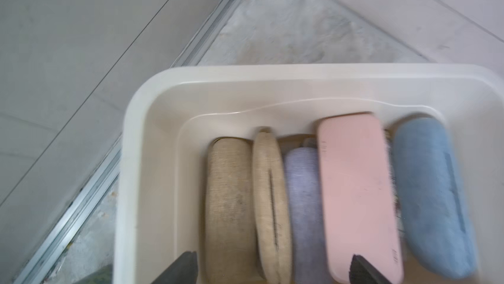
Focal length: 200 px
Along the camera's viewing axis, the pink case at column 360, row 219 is 206 mm out.
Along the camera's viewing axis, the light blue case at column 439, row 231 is 203 mm out.
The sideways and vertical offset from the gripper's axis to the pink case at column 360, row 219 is 87 mm to the right and 70 mm down.
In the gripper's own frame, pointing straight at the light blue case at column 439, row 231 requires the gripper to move down.
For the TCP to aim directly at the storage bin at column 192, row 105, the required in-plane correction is 75 mm to the left and 37 mm up.
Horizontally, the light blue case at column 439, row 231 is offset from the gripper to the right.
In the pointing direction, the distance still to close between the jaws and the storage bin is 110 mm.
